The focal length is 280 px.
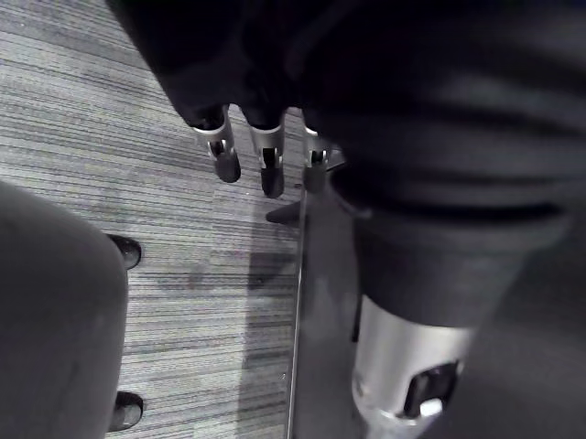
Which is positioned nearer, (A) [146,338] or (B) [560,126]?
(B) [560,126]

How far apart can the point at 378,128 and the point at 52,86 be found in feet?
2.168

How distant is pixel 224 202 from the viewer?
1.961ft

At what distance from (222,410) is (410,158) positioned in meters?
0.692

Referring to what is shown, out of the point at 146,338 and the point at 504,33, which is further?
the point at 146,338

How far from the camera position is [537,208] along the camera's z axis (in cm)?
7.1

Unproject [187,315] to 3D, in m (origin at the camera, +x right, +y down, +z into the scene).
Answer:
(-0.232, 0.180, 0.568)

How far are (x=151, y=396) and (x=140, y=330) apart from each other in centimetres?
13.3

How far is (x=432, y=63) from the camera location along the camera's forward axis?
5.7cm

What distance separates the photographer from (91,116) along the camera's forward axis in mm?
509

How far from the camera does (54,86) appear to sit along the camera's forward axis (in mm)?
489

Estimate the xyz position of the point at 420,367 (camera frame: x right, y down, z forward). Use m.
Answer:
(0.046, 0.054, 0.107)

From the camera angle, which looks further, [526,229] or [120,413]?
[120,413]

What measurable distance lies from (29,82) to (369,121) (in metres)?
0.673

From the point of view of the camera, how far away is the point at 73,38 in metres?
0.500

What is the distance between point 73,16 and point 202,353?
686 millimetres

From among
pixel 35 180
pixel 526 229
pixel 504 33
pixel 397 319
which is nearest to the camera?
pixel 504 33

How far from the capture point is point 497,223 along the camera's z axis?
0.072 m

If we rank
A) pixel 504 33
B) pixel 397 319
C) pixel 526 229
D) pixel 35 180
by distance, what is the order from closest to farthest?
pixel 504 33, pixel 526 229, pixel 397 319, pixel 35 180

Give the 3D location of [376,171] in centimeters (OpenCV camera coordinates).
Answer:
(2.1, -1.6, 7.7)

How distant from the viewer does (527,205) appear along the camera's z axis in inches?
2.76

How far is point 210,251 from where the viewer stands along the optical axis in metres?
0.585

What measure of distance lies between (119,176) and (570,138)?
61.8 cm
